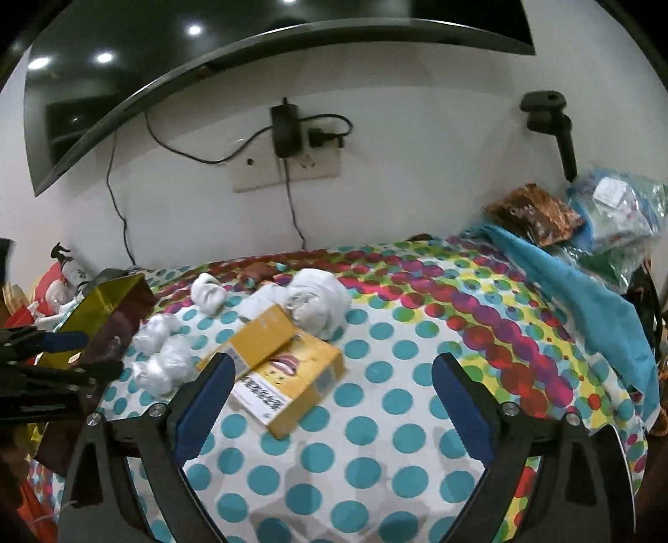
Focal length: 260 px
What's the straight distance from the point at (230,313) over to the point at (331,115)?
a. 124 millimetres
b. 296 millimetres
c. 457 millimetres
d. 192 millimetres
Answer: b
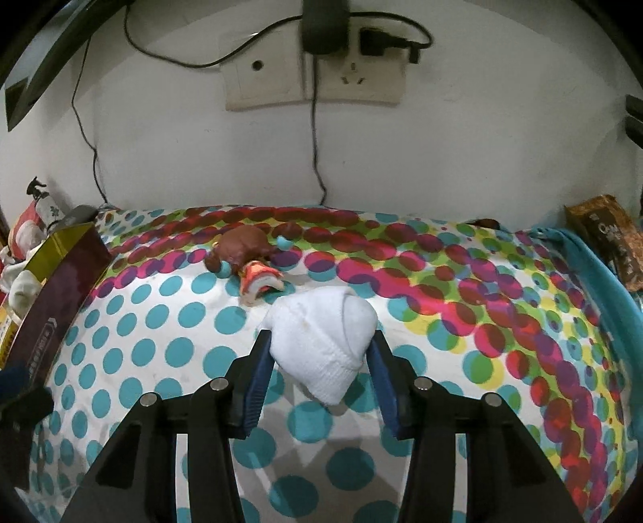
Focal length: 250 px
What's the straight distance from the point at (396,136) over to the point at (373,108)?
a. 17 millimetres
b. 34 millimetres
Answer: b
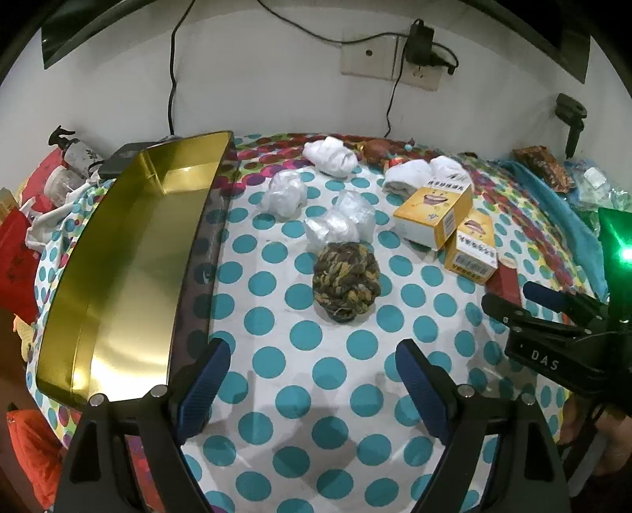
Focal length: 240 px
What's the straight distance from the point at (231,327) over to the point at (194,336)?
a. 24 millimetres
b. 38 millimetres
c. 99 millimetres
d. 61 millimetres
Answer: b
